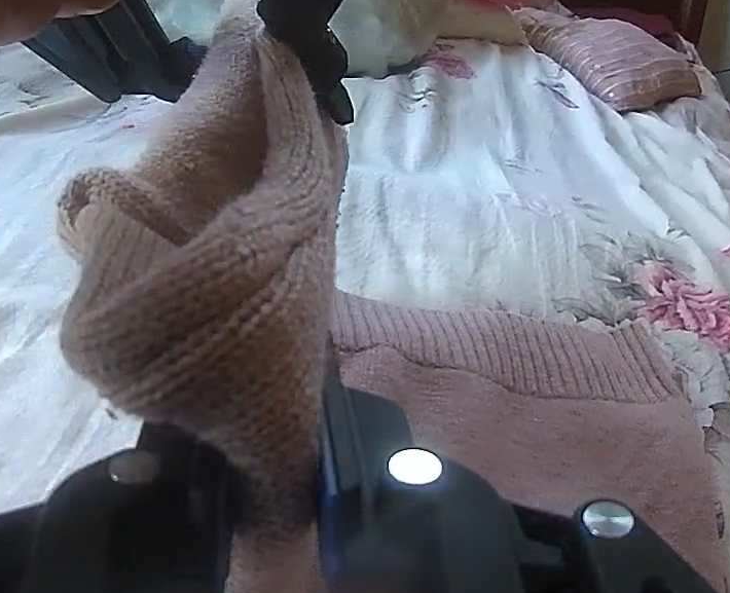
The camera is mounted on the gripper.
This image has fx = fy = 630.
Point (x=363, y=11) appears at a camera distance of 810 mm.
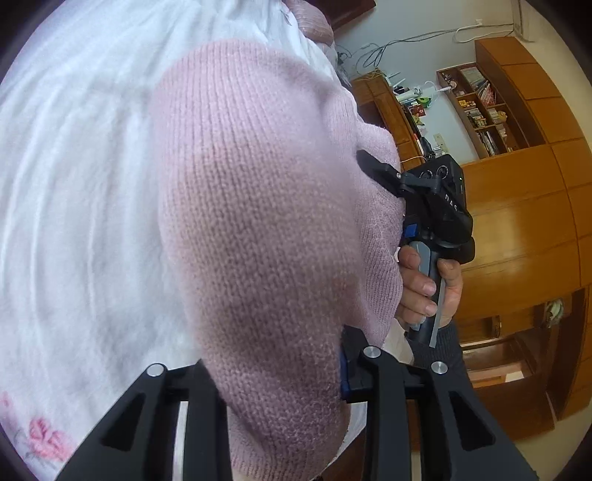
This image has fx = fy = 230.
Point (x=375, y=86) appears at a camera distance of 1590 mm.
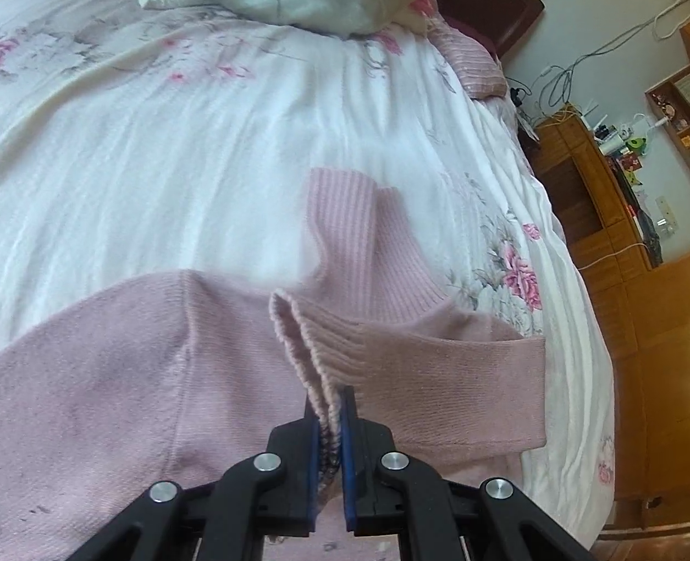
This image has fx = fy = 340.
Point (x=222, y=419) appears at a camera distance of 203 mm.
